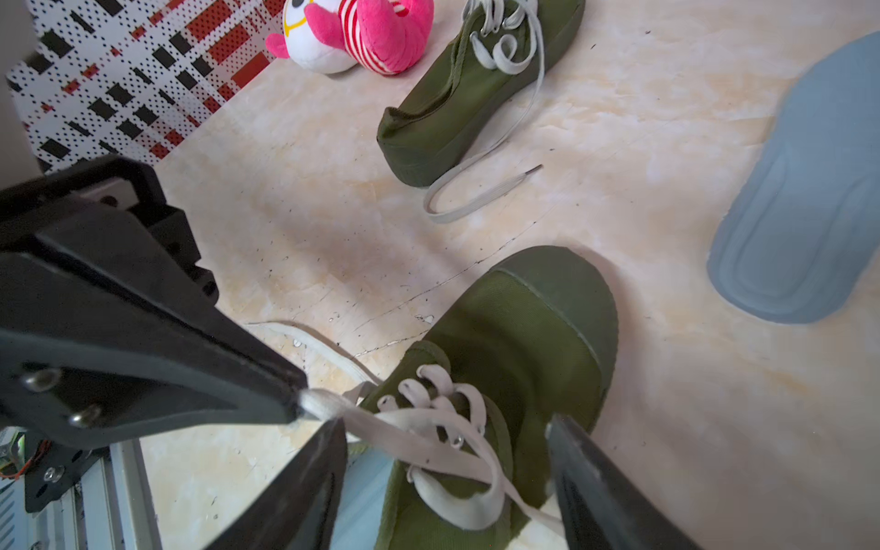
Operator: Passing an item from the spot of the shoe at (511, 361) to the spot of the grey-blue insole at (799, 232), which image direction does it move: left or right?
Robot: right
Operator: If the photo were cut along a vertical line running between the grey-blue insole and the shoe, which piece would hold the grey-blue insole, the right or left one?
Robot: right
